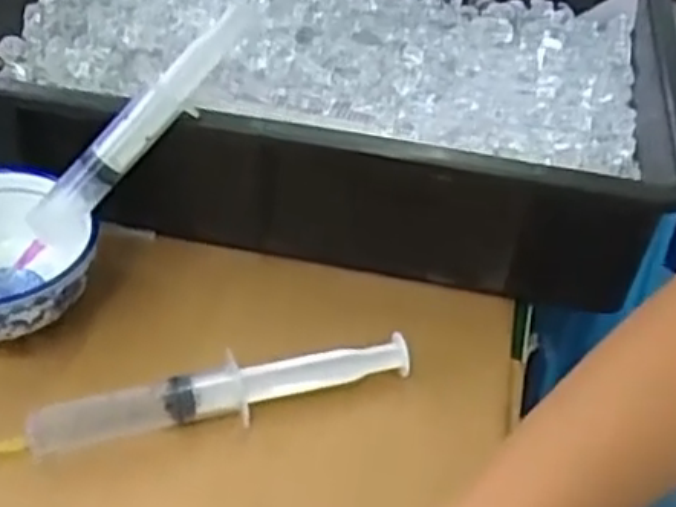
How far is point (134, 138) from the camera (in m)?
0.44
